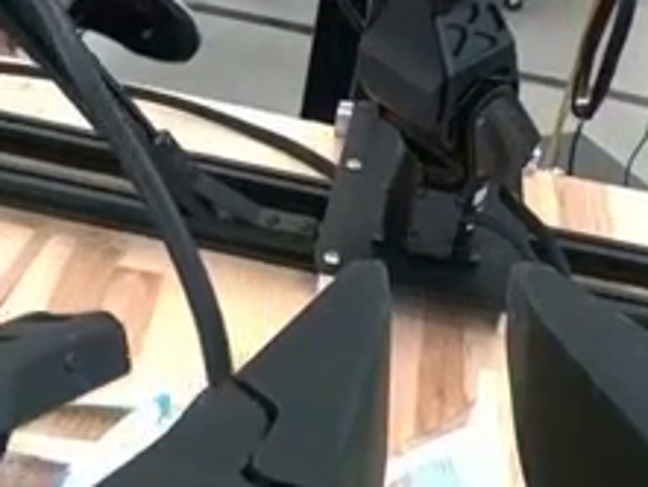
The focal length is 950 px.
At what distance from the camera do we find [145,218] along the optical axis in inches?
22.14

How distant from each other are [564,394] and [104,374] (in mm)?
216

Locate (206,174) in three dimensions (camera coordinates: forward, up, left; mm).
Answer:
(566, 42, 69)

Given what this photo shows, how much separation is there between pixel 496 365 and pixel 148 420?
0.622ft

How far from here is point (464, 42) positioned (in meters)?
0.468

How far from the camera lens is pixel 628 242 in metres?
0.636

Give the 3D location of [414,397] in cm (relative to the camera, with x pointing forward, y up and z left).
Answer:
(49.9, -7.8, -4.7)

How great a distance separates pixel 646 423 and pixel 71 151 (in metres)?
0.570

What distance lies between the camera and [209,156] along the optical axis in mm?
614

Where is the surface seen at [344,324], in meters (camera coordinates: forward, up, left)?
(0.089, -0.007, -0.002)

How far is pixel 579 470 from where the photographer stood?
0.080 meters

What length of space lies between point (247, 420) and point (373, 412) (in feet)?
0.062

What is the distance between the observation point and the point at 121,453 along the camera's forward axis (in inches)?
17.33

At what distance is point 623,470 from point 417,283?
48.5cm

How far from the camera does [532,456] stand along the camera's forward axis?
0.308 feet

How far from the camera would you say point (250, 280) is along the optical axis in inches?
21.75

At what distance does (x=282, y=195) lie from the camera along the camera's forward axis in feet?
1.968
